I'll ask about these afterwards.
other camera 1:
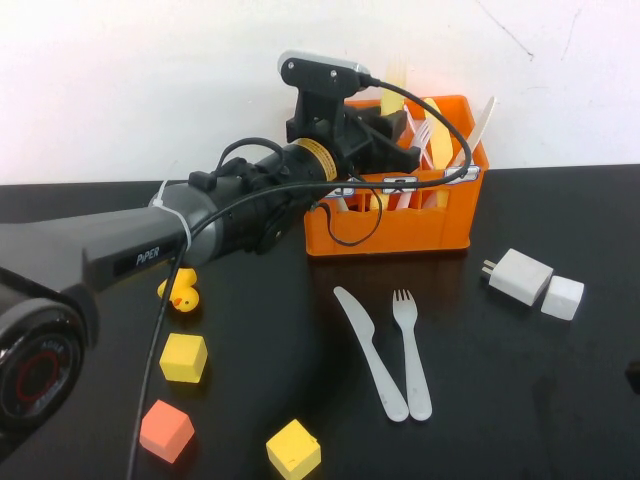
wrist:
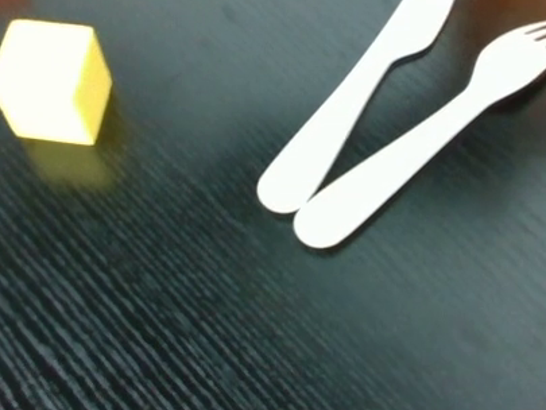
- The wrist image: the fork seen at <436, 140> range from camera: 13.9 inches.
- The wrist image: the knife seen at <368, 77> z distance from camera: 14.6 inches.
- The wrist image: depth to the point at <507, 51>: 14.7 inches.
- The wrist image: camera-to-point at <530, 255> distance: 12.9 inches.
